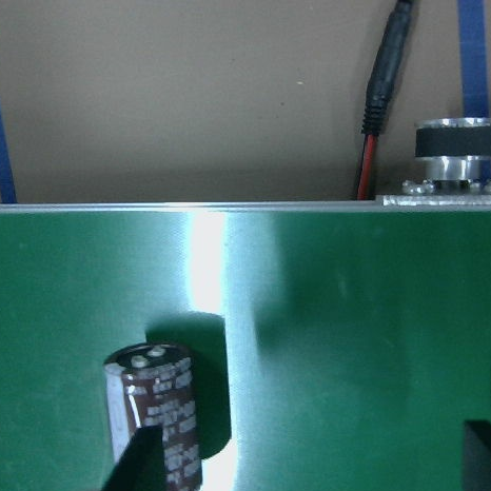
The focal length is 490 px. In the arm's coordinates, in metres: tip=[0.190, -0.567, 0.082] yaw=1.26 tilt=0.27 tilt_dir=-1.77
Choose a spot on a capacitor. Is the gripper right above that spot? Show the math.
Capacitor: pixel (150, 394)
Going straight down, the gripper lands at: (318, 410)
Gap right in the image ~ -0.056 m
Gap up in the image ~ 0.009 m
Image right, in the arm's axes = (cos(yaw), sin(yaw)) = (cos(1.26), sin(1.26)) = (0.306, 0.952)
Image up, in the arm's axes = (-sin(yaw), cos(yaw)) = (-0.952, 0.306)
Move = gap right * image right + gap up * image up = -0.056 * (0.306, 0.952) + 0.009 * (-0.952, 0.306) = (-0.026, -0.051) m
New position = tip + move = (0.190, -0.567) + (-0.026, -0.051) = (0.164, -0.618) m
Length of the move = sqrt((-0.026)**2 + (-0.051)**2) = 0.057 m
Lined up (within 0.02 m)? 0.057 >= 0.02, so no
